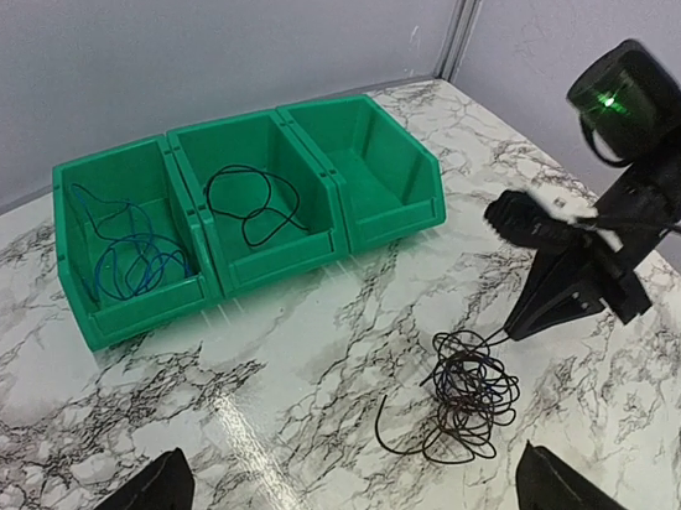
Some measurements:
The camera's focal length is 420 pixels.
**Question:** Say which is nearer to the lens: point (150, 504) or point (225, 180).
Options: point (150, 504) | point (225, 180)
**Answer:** point (150, 504)

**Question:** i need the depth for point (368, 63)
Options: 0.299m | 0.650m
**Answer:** 0.650m

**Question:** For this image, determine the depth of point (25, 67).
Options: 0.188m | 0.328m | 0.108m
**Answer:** 0.328m

